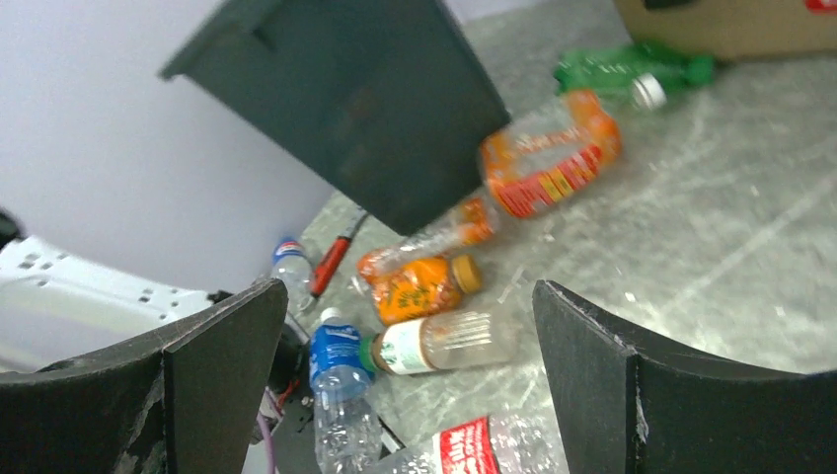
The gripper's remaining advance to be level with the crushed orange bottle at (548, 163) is 10 inches.
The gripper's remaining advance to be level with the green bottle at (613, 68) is 14 inches.
